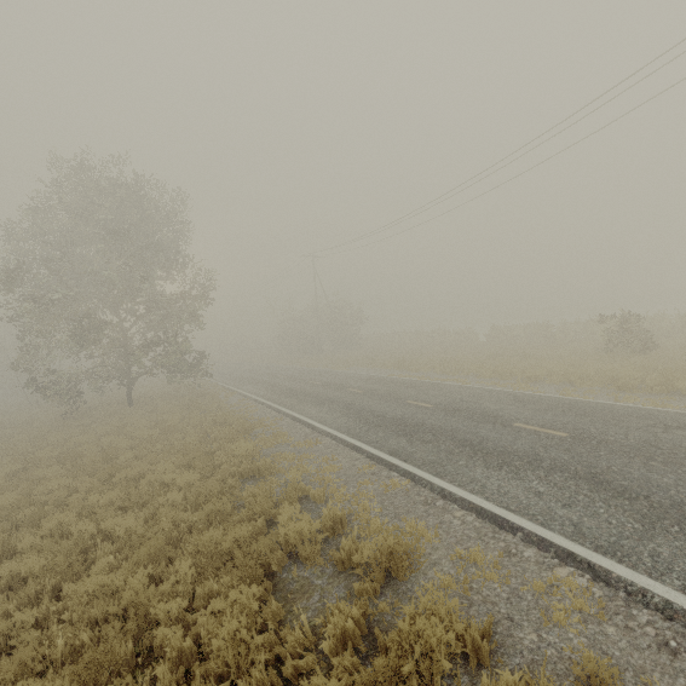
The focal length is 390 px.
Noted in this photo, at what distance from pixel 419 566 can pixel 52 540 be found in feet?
23.2

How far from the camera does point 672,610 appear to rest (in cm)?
433

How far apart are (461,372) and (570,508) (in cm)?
1570

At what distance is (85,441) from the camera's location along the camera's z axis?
15658mm

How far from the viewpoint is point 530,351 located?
23935mm

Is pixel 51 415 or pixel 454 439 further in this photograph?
pixel 51 415

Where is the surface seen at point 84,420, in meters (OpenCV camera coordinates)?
(-13.69, 4.11, 20.45)

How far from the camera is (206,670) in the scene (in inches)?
174

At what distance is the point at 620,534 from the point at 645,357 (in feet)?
48.0

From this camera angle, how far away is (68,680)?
420cm

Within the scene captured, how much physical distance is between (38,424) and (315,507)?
72.9 ft

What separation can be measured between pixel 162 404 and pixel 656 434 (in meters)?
22.7

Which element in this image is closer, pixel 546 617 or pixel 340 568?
pixel 546 617

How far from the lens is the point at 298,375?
27.7 m

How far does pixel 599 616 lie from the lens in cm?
442

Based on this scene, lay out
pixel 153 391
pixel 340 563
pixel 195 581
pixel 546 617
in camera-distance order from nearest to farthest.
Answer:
pixel 546 617
pixel 340 563
pixel 195 581
pixel 153 391

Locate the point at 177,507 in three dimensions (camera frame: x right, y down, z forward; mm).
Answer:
(-3485, 3461, 8163)

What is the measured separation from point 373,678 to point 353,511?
3.97 meters

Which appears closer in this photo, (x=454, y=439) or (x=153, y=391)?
(x=454, y=439)

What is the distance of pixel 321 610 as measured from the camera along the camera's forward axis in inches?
205

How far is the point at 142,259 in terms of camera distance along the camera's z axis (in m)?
21.2

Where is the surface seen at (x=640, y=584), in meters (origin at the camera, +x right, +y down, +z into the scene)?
(3.54, 2.89, 4.68)

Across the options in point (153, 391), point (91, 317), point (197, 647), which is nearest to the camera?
point (197, 647)
